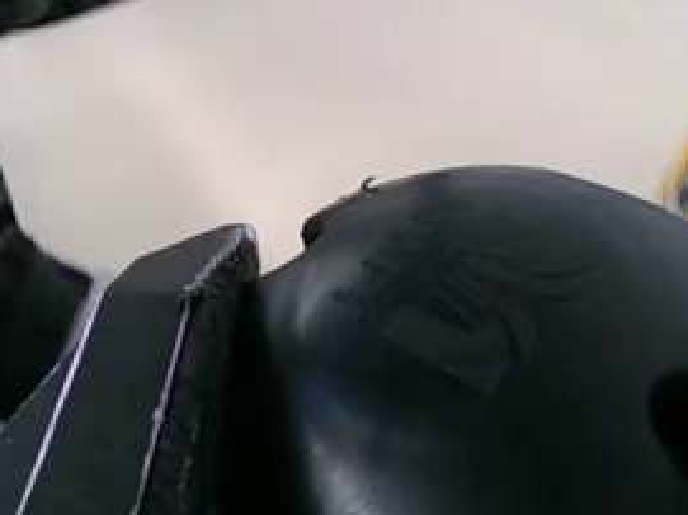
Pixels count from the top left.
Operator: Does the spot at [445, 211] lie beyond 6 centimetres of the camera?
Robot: Yes.
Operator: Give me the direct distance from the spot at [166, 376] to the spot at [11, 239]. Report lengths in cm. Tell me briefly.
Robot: A string stretched from the spot at [166, 376] to the spot at [11, 239] would measure 27.3 centimetres.
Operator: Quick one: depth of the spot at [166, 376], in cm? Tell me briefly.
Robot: Along the camera's viewing axis, the spot at [166, 376] is 6.9 centimetres out.
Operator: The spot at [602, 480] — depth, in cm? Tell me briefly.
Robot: In this image, the depth of the spot at [602, 480] is roughly 6.8 centimetres.
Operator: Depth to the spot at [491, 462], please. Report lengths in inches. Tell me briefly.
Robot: The distance between the lens and the spot at [491, 462] is 2.7 inches.
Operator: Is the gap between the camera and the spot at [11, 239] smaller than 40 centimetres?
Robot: Yes.
